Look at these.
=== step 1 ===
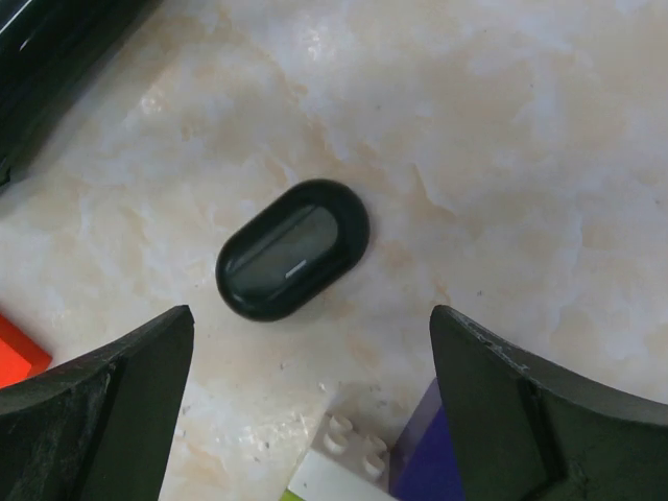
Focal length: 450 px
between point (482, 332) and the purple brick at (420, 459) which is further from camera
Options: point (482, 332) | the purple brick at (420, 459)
the purple brick at (420, 459)
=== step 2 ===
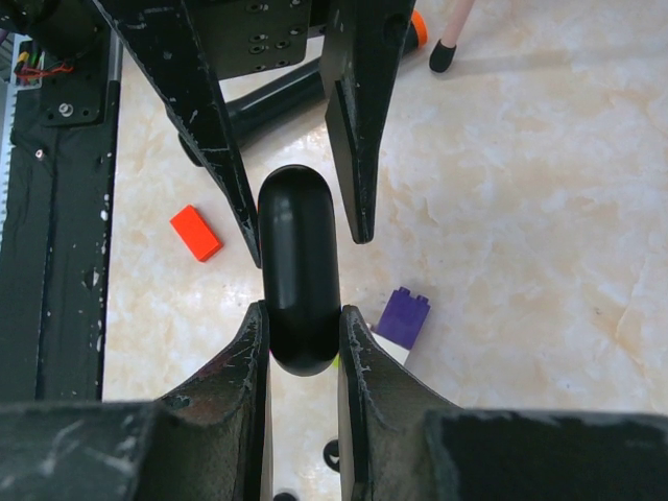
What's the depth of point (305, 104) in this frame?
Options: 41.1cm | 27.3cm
41.1cm
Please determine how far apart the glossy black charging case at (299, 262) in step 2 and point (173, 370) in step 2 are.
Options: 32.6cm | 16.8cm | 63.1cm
32.6cm
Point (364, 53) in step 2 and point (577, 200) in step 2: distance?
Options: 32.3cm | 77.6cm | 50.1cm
32.3cm
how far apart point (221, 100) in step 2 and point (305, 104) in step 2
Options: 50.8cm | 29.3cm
29.3cm
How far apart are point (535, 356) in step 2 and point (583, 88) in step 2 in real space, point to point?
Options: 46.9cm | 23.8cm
23.8cm
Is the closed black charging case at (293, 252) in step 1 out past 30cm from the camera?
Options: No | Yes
No
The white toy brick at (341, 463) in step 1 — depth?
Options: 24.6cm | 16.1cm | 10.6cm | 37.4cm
16.1cm
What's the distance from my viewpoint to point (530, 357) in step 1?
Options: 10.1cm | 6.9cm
10.1cm
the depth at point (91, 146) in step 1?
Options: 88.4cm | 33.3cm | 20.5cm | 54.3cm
20.5cm
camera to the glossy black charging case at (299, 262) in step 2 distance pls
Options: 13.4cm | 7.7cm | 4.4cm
13.4cm
